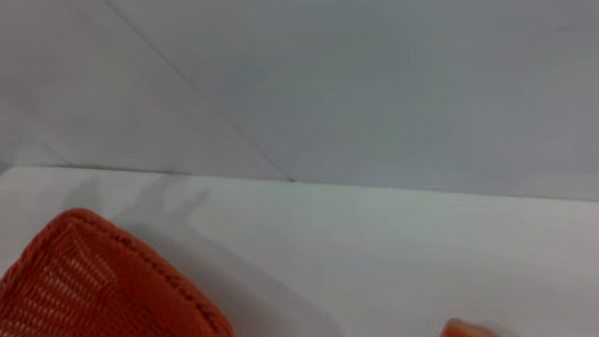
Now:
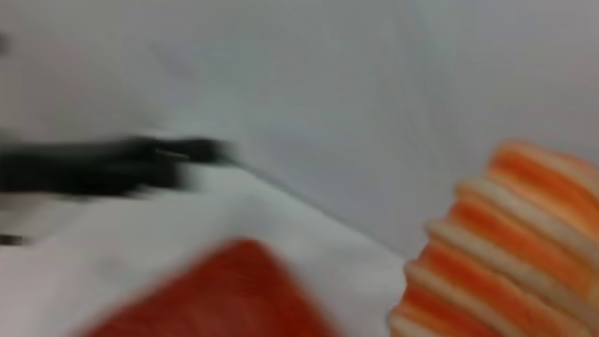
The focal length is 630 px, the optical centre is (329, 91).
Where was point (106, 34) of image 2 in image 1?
out of view
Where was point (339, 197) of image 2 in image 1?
[161, 150]
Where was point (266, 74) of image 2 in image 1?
[51, 75]
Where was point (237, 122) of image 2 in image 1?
[60, 126]
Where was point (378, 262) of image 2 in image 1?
[211, 186]
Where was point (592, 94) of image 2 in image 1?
out of view
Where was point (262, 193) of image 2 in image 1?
[114, 177]
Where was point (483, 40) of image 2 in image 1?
out of view
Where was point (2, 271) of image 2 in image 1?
out of view
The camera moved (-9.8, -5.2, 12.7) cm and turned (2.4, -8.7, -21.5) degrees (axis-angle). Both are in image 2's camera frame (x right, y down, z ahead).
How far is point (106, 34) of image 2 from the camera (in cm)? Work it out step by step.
In image 1: out of view, so can't triangulate
Depth by eye ≈ 70.9 cm
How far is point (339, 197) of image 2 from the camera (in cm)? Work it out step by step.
In image 1: (161, 150)
Lens distortion: small
Corrected for the turn = (161, 150) rotated by (-2.4, 8.7, 21.5) degrees = (243, 127)
Shift in x = 243 - 339 = -96 px
Pixels from centre = 243 - 329 = -86 px
Depth = (focal length * move right - pixels from centre * move ahead) / shift = (630 * (-9.8) - (-86) * 12.7) / (-96) = (-6174 - (-1092.2)) / (-96) = -5081.8 / (-96) = 52.9 cm
